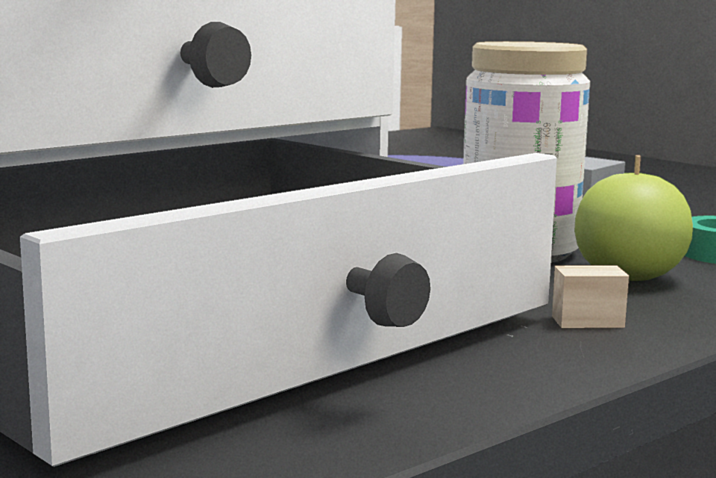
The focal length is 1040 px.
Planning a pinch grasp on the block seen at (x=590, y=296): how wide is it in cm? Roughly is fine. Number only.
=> 3
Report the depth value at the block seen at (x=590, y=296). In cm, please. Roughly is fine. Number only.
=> 48
